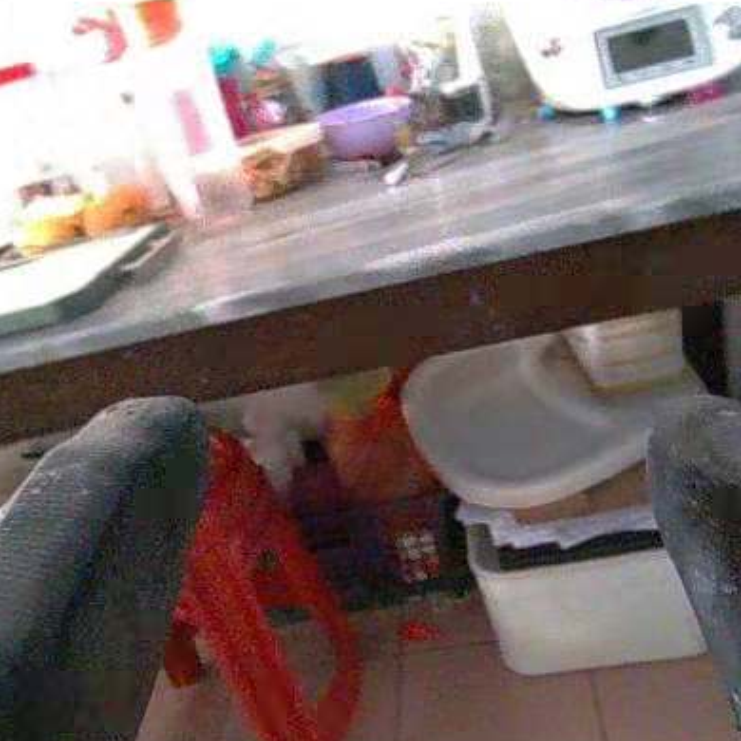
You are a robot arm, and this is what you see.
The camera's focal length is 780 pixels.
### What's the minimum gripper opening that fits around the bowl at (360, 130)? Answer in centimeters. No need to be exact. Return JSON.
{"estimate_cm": 11}

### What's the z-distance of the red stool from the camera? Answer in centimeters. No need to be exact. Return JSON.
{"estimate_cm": 87}

